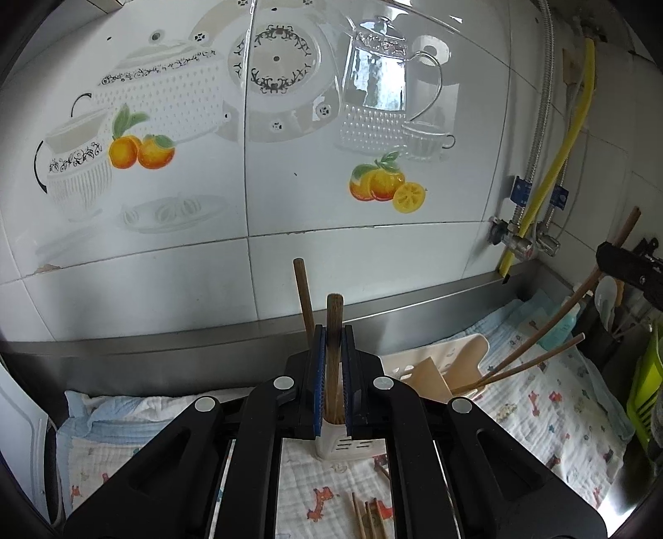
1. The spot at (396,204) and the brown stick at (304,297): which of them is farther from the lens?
The spot at (396,204)
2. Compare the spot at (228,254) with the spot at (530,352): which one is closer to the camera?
The spot at (228,254)
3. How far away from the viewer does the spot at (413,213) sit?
28.6 centimeters
